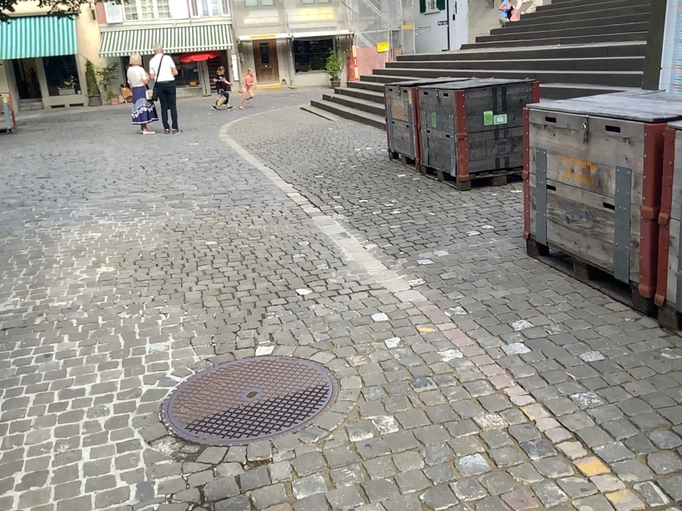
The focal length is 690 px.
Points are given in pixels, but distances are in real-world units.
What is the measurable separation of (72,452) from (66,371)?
2.41ft

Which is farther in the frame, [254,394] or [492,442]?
[254,394]

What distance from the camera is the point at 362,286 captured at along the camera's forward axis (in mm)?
4142

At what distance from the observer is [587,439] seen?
95.0 inches

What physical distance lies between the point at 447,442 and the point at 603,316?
52.5 inches

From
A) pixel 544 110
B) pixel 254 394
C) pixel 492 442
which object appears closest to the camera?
pixel 492 442

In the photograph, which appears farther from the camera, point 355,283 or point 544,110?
point 355,283

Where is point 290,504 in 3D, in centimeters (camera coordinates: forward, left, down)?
(221, 16, 79)

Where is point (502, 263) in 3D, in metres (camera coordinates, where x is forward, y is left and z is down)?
(4.32, -1.01, 0.05)

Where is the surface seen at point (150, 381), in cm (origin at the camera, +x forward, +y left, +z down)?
(311, 85, 56)

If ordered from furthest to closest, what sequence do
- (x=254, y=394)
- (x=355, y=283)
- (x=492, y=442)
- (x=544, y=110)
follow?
(x=355, y=283) > (x=544, y=110) > (x=254, y=394) > (x=492, y=442)

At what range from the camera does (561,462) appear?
7.56 ft

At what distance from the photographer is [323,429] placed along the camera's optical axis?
2.63 meters

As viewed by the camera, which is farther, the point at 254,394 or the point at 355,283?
the point at 355,283

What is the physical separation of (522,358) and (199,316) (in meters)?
1.77

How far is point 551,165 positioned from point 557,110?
1.05 feet

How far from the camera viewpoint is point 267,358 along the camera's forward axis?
3245 millimetres

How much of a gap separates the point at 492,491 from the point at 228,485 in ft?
2.86

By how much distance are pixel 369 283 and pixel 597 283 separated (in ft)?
4.28

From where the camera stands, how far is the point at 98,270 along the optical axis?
4704 millimetres

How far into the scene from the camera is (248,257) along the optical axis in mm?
4863

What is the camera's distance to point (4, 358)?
3420mm

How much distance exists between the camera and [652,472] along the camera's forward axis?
2222mm
